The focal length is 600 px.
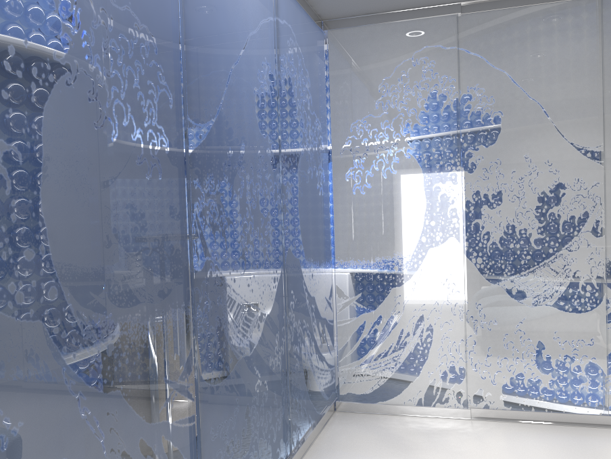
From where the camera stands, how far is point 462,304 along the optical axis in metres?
4.00

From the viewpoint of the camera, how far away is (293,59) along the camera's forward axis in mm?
3511

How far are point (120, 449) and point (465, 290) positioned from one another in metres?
2.77

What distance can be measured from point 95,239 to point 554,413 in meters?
3.31

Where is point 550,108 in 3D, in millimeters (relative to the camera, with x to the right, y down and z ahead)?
(1552, -764, 3848)

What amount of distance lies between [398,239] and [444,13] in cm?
151

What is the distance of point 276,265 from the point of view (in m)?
3.17

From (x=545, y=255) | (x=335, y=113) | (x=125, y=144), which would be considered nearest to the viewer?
(x=125, y=144)

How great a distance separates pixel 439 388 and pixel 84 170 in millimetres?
3096

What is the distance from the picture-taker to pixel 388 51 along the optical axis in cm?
409

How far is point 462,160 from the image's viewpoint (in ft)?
13.1

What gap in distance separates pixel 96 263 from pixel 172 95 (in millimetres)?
758

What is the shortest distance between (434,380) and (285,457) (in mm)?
1308

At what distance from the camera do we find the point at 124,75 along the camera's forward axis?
1.87 meters

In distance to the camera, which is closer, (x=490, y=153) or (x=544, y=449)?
(x=544, y=449)

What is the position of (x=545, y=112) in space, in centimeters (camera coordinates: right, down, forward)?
(153, -74, 386)

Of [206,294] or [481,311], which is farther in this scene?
[481,311]

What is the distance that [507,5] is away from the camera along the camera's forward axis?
3897mm

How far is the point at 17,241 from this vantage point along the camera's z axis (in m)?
1.40

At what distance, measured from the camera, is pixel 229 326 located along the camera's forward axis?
8.36ft

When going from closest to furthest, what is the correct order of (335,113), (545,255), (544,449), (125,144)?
(125,144), (544,449), (545,255), (335,113)

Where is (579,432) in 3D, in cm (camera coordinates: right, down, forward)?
(169, 125, 371)

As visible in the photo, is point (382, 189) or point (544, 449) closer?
point (544, 449)
